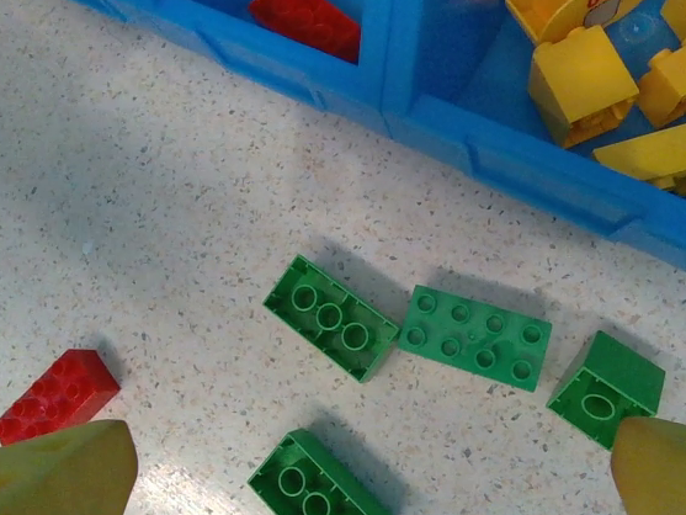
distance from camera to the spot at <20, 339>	307 mm
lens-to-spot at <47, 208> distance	323 mm
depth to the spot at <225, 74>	306 mm
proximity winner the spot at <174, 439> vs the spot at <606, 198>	The spot at <606, 198>
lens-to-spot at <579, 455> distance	209 mm
